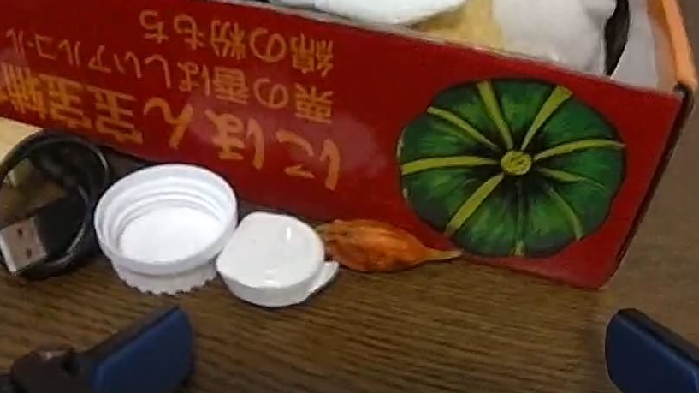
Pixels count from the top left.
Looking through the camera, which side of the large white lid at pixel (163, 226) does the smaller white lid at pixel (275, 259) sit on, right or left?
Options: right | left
right

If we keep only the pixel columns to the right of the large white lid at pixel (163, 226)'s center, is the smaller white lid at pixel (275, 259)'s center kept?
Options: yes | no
yes

